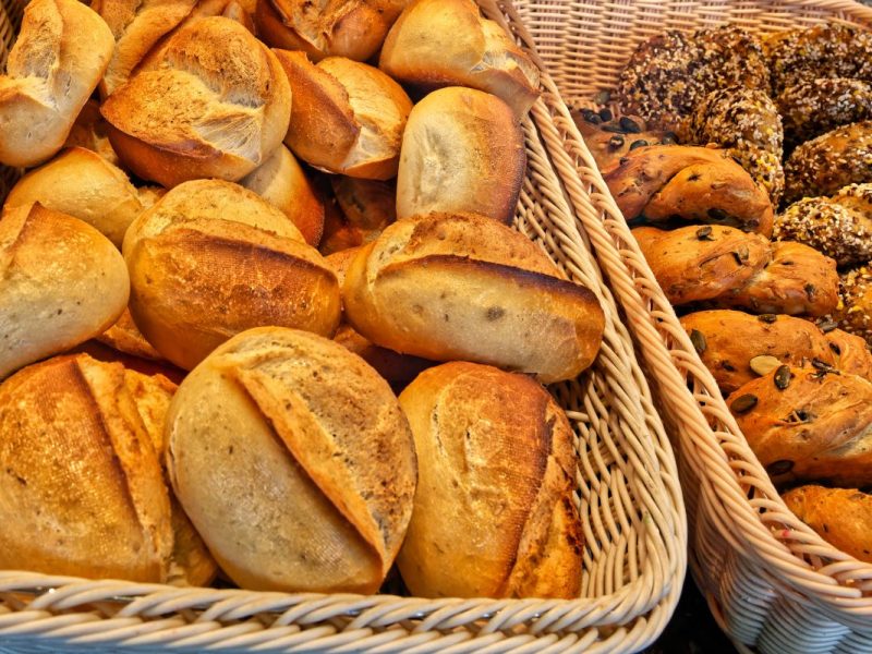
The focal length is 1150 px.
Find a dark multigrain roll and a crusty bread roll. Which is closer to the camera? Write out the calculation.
Dark multigrain roll: pixel (688, 72), depth ≈ 73.6 cm
Crusty bread roll: pixel (293, 462), depth ≈ 38.7 cm
Compare the depths: 38.7 < 73.6
Closer: crusty bread roll
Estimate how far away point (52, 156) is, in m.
0.492
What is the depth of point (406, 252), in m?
0.471
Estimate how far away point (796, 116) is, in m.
0.729
